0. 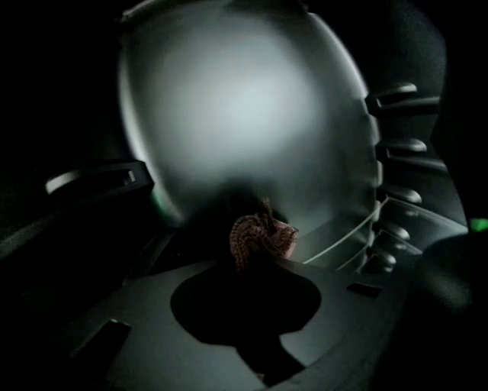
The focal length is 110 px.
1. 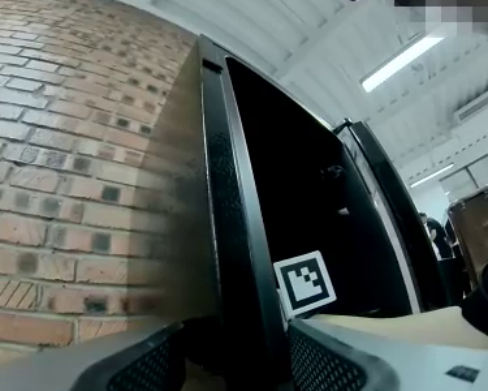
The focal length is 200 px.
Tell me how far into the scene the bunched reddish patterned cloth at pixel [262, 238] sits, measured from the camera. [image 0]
10 cm
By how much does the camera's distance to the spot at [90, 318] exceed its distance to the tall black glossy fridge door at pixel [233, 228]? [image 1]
16 cm
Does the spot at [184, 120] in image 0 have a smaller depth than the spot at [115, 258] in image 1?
yes
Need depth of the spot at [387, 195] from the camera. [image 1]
32 cm
